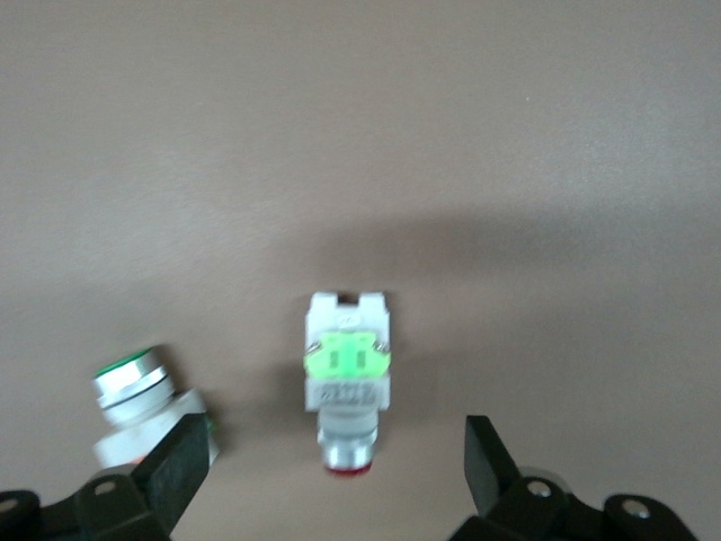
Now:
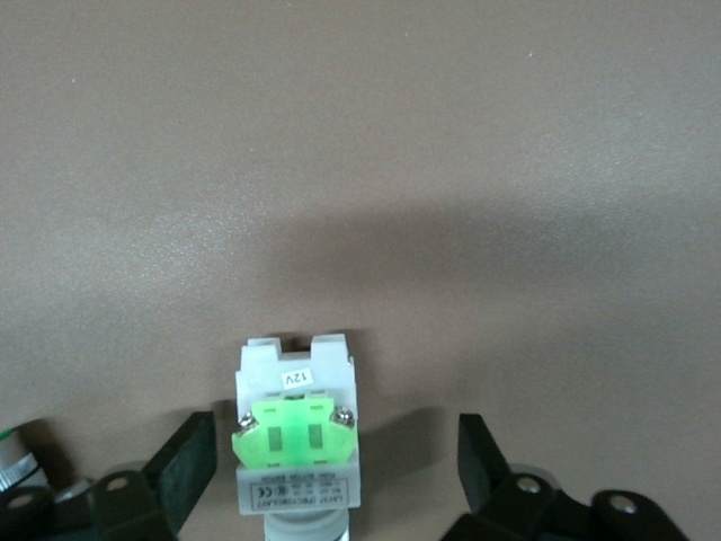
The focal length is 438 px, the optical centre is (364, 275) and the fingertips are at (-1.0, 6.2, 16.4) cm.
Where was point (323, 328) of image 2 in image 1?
[368, 288]
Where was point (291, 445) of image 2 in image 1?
[344, 364]
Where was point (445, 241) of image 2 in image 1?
[458, 231]
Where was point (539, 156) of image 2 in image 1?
[529, 172]
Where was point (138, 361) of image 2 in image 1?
[234, 306]
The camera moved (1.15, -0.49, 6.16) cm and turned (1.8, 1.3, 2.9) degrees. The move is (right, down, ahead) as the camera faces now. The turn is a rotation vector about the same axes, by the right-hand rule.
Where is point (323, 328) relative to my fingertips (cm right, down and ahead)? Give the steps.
Same point in image 1: (368, 288)
Lens distortion: small
Without the rotation = (368, 288) rotated by (-1.8, -1.3, -2.9) degrees = (359, 302)
Parallax in x = 359 − 323 = 36 px
Pixels from centre = 359 − 364 = -5 px
Depth = (focal length × move right − pixels from centre × move ahead) ÷ parallax = (438 × 1.15 − (-5) × 6.16) ÷ 36 = (503.7 − (-30.8)) ÷ 36 = 534.5 ÷ 36 = 14.8 cm
Right of the camera = (x − centre x) × depth ÷ focal length = (323 − 364) × 14.8 ÷ 438 = -1.4 cm
Down from the camera = (y − centre y) × depth ÷ focal length = (328 − 275) × 14.8 ÷ 438 = 1.8 cm
From the fingertips = (right, down, depth) − fingertips = (-1.4, 1.8, 14.8) − (-1.0, 6.2, 16.4) = (-0.4, -4.4, -1.6) cm
Is that point where the fingertips would close? no
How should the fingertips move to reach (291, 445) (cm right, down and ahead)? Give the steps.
Same point in image 1: (344, 364)
Lens distortion: small
Without the rotation = (344, 364) rotated by (-1.8, -1.3, -2.9) degrees = (339, 380)
Parallax in y = 380 − 445 = -65 px
Pixels from centre = 380 − 275 = 105 px
Depth = (focal length × move down − pixels from centre × move ahead) ÷ parallax = (438 × (-0.49) − 105 × 6.16) ÷ (-65) = (-214.62 − 646.8) ÷ (-65) = -861.42 ÷ (-65) = 13.3 cm
Right of the camera = (x − centre x) × depth ÷ focal length = (291 − 364) × 13.3 ÷ 438 = -2.2 cm
Down from the camera = (y − centre y) × depth ÷ focal length = (445 − 275) × 13.3 ÷ 438 = 5.2 cm
From the fingertips = (right, down, depth) − fingertips = (-2.2, 5.2, 13.3) − (-1.0, 6.2, 16.4) = (-1.2, -1.0, -3.1) cm
Is that point where the fingertips would close? maybe
